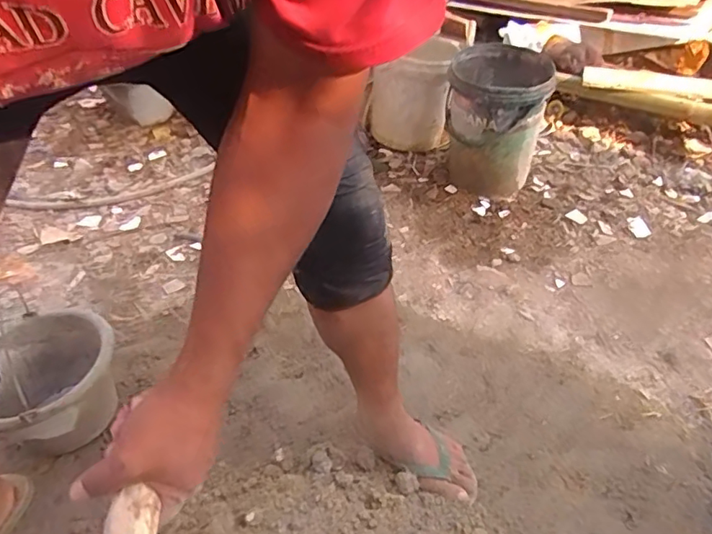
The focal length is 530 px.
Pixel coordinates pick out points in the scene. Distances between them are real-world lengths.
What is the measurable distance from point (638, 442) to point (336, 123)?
89.4 cm

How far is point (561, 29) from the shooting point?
1996 mm

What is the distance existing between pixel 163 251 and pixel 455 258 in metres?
0.80

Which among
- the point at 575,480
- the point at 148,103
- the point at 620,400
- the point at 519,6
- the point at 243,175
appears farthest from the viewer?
the point at 519,6

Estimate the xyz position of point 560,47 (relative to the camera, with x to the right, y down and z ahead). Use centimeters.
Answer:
(77.1, -82.7, 193.9)

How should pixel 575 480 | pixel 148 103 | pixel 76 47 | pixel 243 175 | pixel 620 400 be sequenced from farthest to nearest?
1. pixel 148 103
2. pixel 620 400
3. pixel 575 480
4. pixel 243 175
5. pixel 76 47

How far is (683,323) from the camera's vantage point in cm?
121.3

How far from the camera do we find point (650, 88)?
192.7cm

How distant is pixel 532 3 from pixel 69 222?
6.379 feet

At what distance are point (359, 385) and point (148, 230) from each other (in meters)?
0.98

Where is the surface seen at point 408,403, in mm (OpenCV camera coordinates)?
(105, 268, 1031)

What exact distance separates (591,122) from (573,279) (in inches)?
34.94

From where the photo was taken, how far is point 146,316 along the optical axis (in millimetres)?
1292

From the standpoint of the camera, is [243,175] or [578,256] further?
[578,256]

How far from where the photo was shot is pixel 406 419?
90.2 centimetres

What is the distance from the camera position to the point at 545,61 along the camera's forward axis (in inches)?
59.44

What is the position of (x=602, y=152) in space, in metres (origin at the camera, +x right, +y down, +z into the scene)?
(0.880, -0.409, 1.817)

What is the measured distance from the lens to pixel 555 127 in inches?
78.04

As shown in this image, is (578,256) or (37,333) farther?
(578,256)

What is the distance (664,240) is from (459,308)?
70.5cm

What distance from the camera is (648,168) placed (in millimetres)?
1712

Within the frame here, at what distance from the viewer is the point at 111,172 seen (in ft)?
5.92

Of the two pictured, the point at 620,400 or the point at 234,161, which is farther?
the point at 620,400
